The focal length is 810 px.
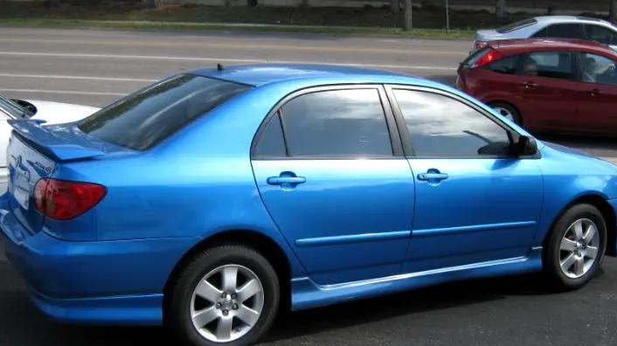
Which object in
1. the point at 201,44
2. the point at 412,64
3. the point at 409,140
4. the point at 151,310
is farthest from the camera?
the point at 201,44

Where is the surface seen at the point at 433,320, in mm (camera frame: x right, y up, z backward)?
(798, -944, -5225)

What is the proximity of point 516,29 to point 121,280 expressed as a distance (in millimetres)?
15454

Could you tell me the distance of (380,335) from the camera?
4.94 meters

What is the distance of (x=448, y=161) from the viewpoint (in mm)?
5153

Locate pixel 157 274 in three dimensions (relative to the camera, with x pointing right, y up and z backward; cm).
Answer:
(-78, -53, -423)

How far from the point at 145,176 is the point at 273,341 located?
51.9 inches

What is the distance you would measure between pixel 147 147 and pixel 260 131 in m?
0.64

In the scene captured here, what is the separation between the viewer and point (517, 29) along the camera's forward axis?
18051 millimetres

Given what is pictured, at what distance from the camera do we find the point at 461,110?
17.7ft

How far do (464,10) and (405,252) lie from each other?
43.6m

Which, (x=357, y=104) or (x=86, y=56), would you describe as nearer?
(x=357, y=104)

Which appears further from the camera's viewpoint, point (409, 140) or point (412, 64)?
point (412, 64)

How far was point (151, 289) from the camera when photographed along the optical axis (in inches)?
167

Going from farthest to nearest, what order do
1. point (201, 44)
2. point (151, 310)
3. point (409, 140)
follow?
1. point (201, 44)
2. point (409, 140)
3. point (151, 310)

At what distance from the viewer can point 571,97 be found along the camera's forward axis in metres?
11.9

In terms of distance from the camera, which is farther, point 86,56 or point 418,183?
point 86,56

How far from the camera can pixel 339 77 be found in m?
5.05

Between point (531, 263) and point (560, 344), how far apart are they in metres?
0.84

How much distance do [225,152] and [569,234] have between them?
2.71 m

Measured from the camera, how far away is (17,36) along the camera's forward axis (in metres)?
26.2

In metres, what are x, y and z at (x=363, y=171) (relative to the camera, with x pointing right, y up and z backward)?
(0.33, 0.01, -4.80)

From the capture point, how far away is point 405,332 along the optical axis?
500 centimetres
